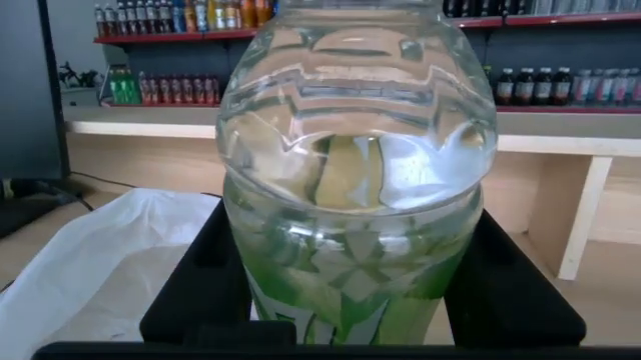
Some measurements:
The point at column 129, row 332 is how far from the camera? Depth: 342 millimetres.
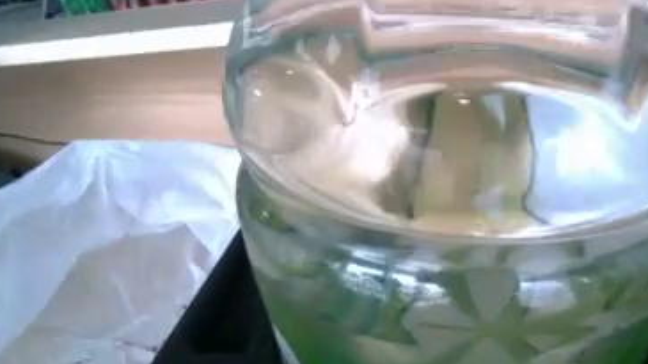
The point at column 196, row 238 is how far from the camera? Depth: 485 millimetres.
